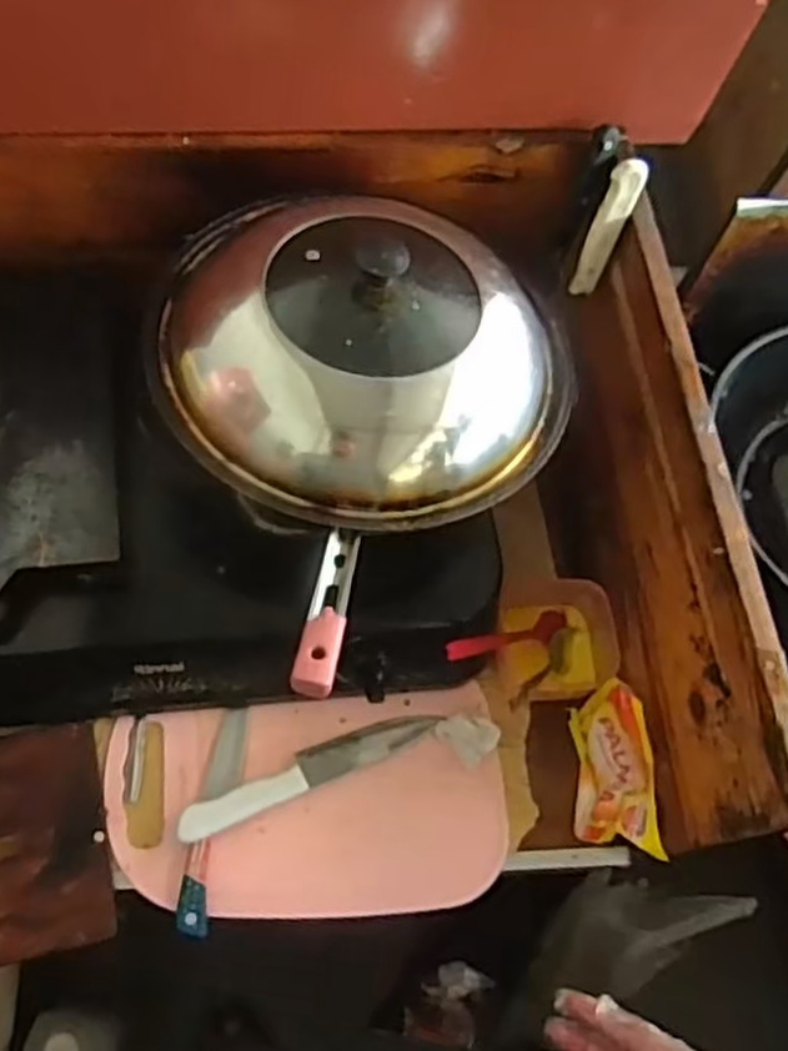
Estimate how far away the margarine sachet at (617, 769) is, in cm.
70.8
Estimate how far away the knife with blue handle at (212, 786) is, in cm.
72.7
